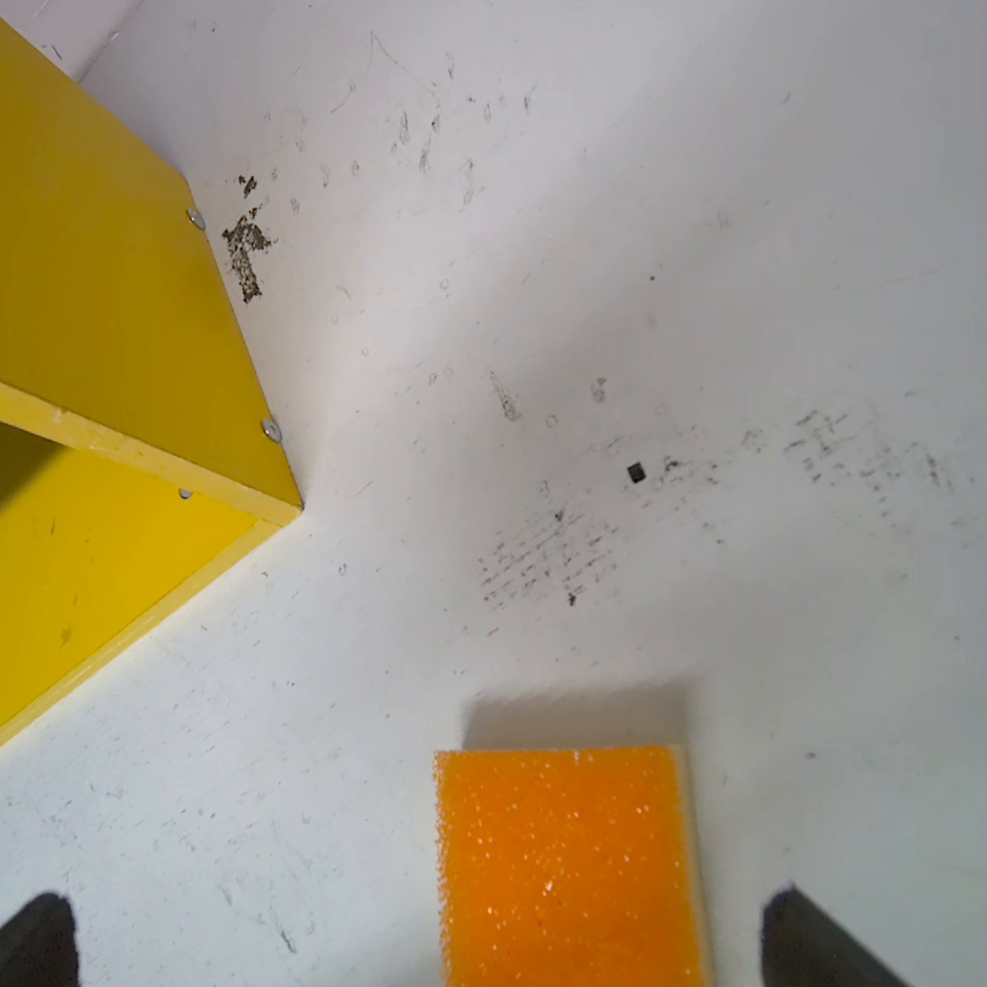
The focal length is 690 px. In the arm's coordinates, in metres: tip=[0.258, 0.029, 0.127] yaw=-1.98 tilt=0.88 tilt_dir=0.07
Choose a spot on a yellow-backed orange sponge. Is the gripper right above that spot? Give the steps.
Yellow-backed orange sponge: at (572, 940)
Where the gripper would land: (608, 850)
Offset right in the image ≈ -0.011 m
Offset up in the image ≈ -0.021 m
Image right, in the arm's axes = (cos(yaw), sin(yaw)) = (cos(-1.98), sin(-1.98)) = (-0.398, -0.917)
Image up, in the arm's axes = (-sin(yaw), cos(yaw)) = (0.917, -0.398)
Move = offset right * image right + offset up * image up = -0.011 * (-0.398, -0.917) + (-0.021) * (0.917, -0.398) = (-0.015, 0.018) m
Target = tip + move = (0.258, 0.029) + (-0.015, 0.018) = (0.243, 0.047) m
Length of the move = sqrt((-0.015)^2 + 0.018^2) = 0.023 m
Lined up (within 0.02 m)? 0.023 >= 0.02, so no
